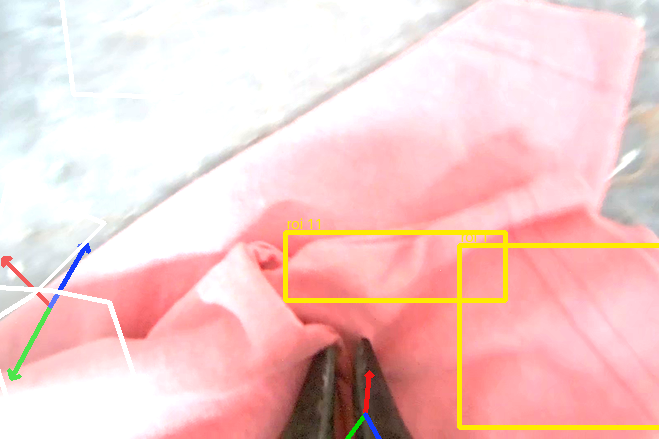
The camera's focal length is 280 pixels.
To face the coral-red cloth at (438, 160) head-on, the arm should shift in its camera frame up.
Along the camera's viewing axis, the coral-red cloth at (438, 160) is 99 mm out.
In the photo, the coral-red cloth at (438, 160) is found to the right of the gripper.
